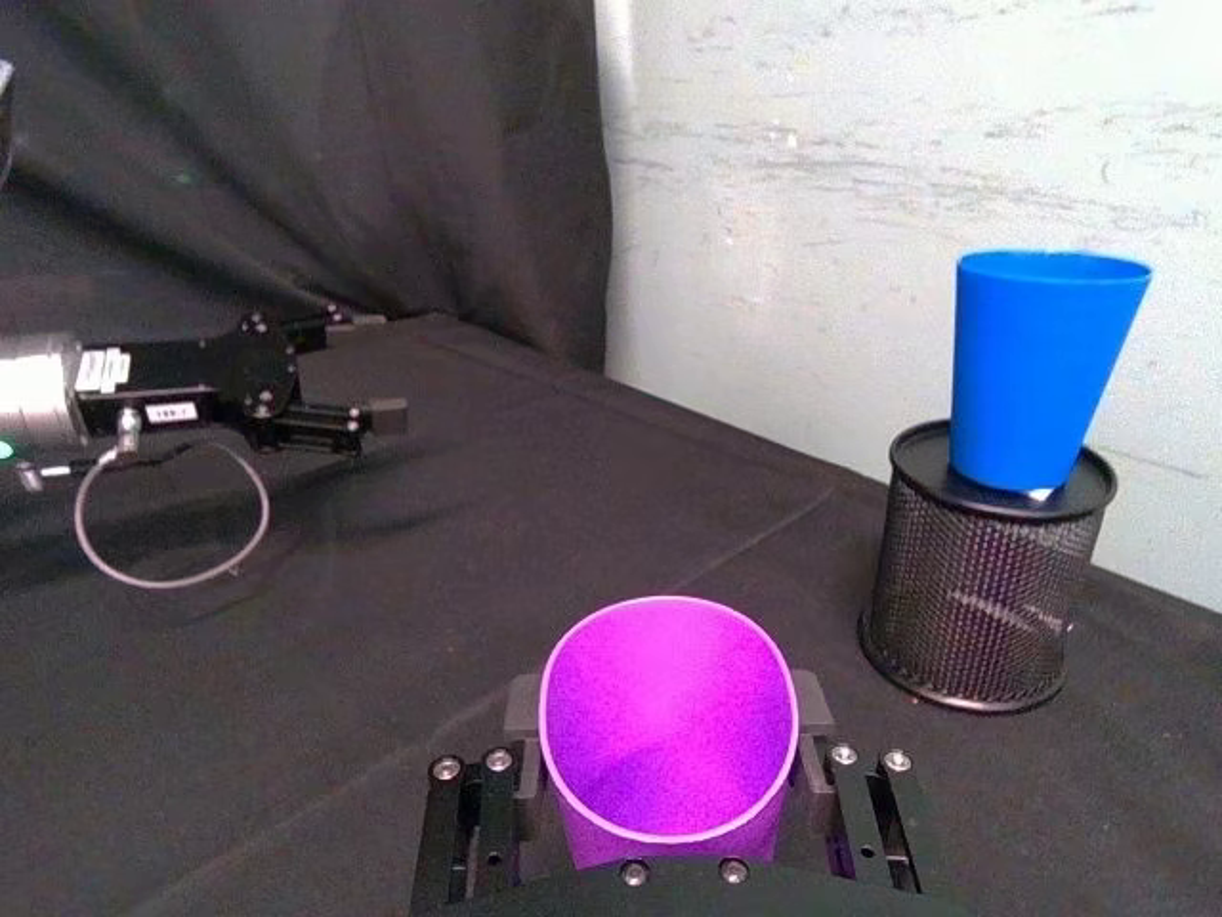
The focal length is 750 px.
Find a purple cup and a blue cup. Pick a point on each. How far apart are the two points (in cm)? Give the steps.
Purple cup: pixel (669, 702), depth: about 17.4 cm
Blue cup: pixel (1041, 316), depth: about 24.8 cm
Difference in the image plane: about 16.6 cm
Depth difference = 24.8 - 17.4 = 7.4 cm
Straight-line distance = sqrt(difference in the image plane^2 + depth difference^2) = sqrt(16.6^2 + 7.4^2) = 18.2 cm
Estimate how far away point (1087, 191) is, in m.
0.583
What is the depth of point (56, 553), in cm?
44.4
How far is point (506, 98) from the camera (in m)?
0.782
